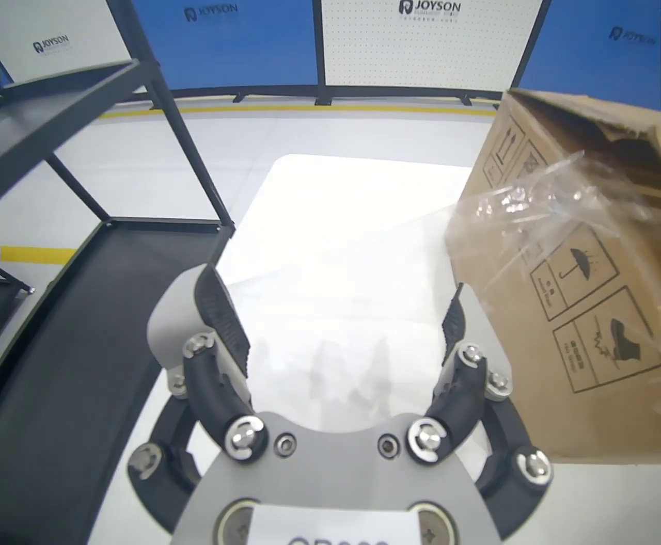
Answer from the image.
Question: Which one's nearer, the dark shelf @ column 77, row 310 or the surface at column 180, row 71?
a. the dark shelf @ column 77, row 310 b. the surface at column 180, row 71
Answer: a

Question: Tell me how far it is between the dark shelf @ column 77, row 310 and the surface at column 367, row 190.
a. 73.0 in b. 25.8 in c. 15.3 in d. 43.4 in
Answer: b

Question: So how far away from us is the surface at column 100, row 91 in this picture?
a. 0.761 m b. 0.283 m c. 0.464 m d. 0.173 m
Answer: b

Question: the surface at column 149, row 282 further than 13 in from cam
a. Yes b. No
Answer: a

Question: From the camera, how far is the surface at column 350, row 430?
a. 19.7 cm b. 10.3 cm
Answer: a

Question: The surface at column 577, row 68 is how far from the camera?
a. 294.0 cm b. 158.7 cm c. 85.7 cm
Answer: b

